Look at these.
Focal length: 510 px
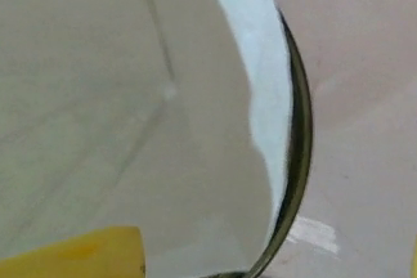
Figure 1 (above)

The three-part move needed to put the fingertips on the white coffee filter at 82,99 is 5.0 centimeters left, 0.8 centimeters up and 4.3 centimeters forward.
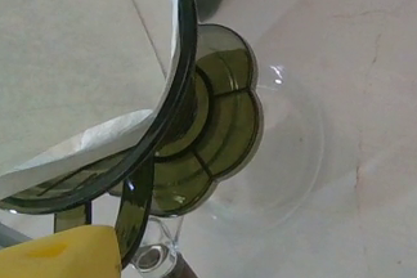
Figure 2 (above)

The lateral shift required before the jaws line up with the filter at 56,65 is 9.0 centimeters left.
